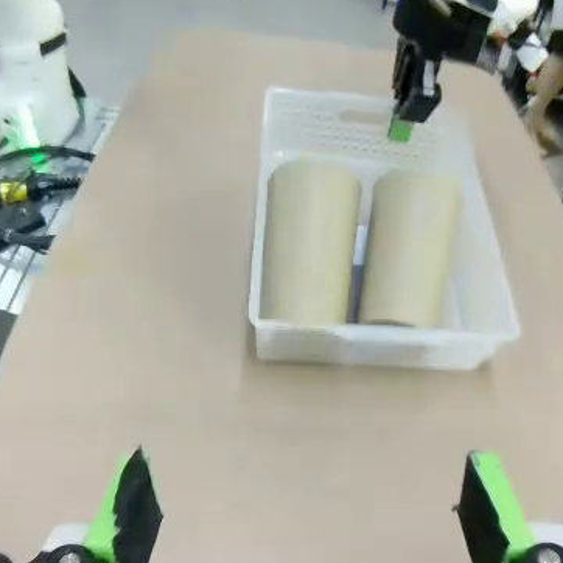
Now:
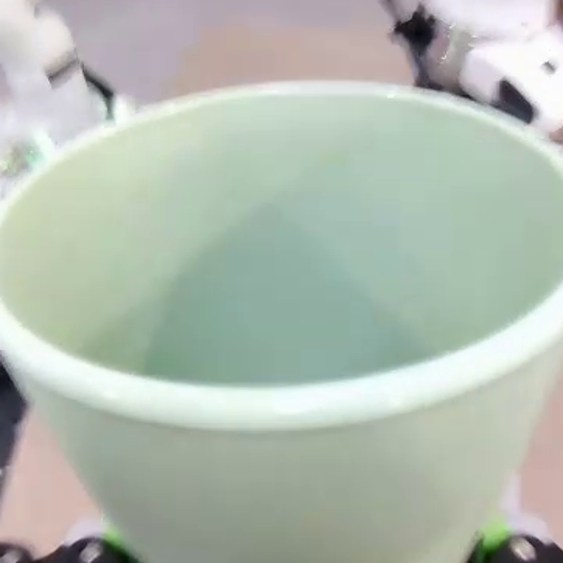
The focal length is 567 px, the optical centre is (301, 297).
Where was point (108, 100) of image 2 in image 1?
[79, 100]
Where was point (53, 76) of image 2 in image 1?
[45, 49]
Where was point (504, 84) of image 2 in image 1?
out of view
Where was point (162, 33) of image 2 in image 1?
[98, 86]
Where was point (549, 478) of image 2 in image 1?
[530, 353]
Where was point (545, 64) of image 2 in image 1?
out of view
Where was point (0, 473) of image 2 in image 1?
out of view
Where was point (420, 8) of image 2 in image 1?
out of view
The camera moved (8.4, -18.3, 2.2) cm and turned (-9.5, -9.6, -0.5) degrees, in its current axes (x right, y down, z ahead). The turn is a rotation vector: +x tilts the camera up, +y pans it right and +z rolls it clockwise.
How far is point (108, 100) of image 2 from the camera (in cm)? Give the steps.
Match in image 1: (79, 100)
Lens distortion: too large to triangulate
Depth ≈ 89.5 cm
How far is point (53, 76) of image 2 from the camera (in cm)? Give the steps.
Match in image 1: (45, 49)
Lens distortion: too large to triangulate
Depth ≈ 68.3 cm
